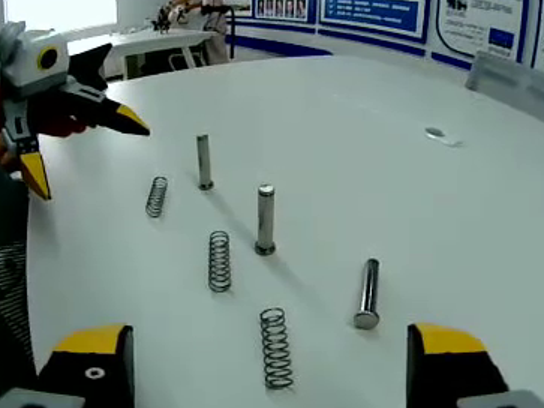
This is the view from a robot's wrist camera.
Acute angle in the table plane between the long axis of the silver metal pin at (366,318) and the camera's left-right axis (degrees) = 77
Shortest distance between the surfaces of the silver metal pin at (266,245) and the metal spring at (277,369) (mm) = 54
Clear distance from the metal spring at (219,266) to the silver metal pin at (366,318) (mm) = 90
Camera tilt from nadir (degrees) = 55
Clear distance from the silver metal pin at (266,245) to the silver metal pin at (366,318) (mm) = 72
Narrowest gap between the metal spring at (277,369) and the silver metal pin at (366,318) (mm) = 43
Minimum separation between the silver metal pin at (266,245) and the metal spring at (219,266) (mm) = 21
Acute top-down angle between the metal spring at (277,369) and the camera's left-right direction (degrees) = 86
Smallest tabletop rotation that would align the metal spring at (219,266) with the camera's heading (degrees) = 9
